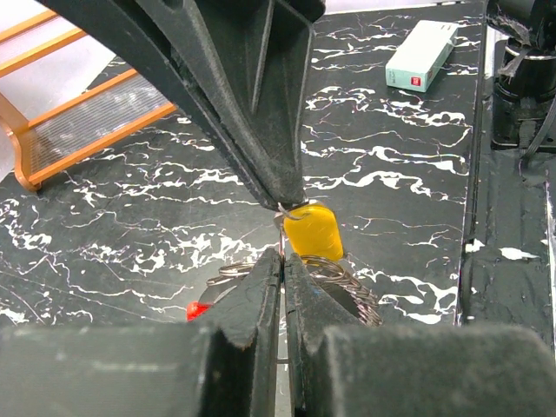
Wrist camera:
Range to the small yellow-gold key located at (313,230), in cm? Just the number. 15.5
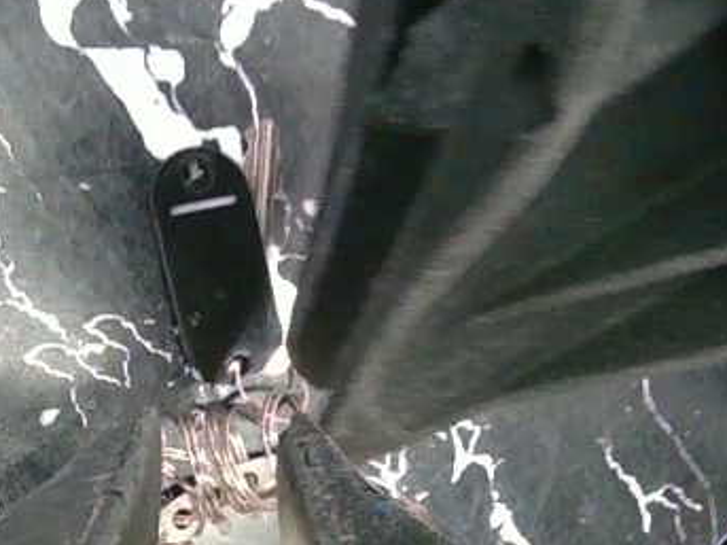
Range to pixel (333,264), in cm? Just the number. 14.4
